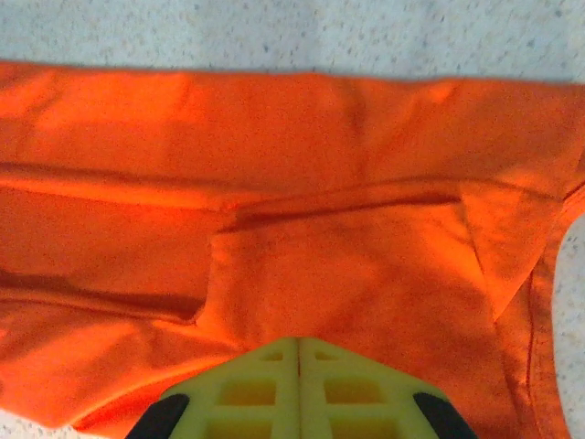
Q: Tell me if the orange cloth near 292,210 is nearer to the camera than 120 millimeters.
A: no
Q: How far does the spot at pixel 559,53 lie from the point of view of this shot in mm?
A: ~220 millimeters
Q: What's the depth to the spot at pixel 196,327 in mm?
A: ~207 millimeters
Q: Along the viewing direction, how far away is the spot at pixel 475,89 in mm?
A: ~223 millimeters
